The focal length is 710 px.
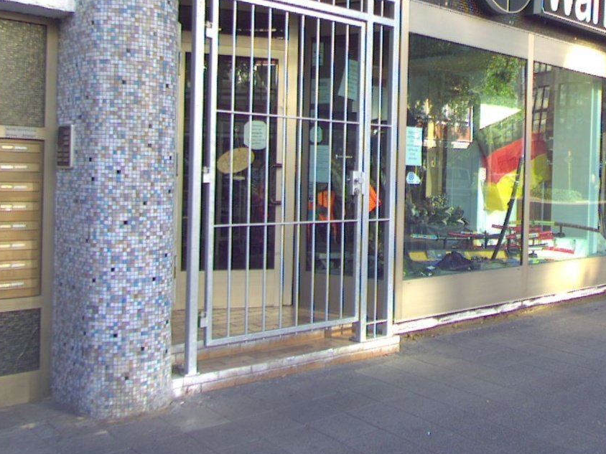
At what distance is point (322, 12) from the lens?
4.89 metres

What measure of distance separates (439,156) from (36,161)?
4.74 m

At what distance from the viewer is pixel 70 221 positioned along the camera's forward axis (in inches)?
173

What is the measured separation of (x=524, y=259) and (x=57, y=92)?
4.36 meters

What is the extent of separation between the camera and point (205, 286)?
586 centimetres

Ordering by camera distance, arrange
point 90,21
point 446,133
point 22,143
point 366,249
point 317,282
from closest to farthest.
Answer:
point 90,21 < point 22,143 < point 366,249 < point 317,282 < point 446,133

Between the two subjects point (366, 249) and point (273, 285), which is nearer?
point (366, 249)

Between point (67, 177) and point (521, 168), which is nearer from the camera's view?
point (67, 177)

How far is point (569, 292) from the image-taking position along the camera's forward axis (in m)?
7.24

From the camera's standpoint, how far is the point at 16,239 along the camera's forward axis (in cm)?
432

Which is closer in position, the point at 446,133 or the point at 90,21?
the point at 90,21

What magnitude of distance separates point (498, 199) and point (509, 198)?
0.22 m

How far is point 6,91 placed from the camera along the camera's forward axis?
4.21 m

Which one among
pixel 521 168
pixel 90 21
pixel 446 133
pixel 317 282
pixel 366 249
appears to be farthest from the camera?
pixel 446 133

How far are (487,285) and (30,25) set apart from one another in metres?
4.19

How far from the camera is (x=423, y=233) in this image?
6.87 metres

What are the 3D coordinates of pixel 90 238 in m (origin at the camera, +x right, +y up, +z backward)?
(-1.16, -0.06, -4.05)

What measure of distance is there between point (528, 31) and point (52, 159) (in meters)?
4.36

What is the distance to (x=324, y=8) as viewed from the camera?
16.2 ft

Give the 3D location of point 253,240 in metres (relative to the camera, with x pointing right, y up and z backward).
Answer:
(-0.35, -0.09, -5.28)

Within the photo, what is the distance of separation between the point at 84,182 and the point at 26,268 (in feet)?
2.11

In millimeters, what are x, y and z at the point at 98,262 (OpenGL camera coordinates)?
(-1119, -181, -4081)

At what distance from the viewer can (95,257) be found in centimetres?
405
